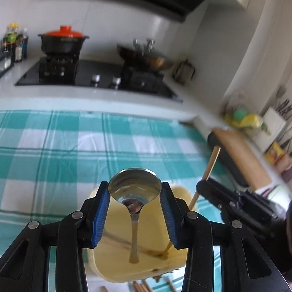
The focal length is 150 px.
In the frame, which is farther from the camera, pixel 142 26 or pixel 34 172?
pixel 142 26

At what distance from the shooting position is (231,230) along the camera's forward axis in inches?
2.43

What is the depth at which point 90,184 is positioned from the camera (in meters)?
0.320

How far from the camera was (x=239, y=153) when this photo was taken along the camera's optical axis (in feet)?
1.746

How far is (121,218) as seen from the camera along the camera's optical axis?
0.284 m

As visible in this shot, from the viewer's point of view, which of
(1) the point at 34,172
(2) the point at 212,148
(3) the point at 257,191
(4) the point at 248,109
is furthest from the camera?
(4) the point at 248,109

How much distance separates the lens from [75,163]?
343 mm

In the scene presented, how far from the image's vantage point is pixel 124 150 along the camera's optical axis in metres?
0.433

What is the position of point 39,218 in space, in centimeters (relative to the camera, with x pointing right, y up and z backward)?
(-20.2, -14.2, -21.6)

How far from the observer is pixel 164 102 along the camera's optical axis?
65.1cm

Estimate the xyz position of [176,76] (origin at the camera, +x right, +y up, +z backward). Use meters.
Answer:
(0.231, 0.518, -1.041)

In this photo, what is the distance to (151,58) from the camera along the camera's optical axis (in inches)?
23.56

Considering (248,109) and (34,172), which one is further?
(248,109)

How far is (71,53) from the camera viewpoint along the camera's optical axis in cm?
54.2

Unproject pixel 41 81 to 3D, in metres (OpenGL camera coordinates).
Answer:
(-0.402, 0.256, -0.451)

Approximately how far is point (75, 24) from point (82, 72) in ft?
1.352

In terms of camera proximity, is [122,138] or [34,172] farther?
[122,138]

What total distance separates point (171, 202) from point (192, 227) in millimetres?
27

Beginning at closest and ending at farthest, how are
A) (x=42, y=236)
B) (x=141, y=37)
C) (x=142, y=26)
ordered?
1. (x=42, y=236)
2. (x=142, y=26)
3. (x=141, y=37)

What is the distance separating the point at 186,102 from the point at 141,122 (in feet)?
1.104

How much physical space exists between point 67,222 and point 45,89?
53.4cm

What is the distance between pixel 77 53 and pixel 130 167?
603 mm

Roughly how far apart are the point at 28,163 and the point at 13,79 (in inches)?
17.32
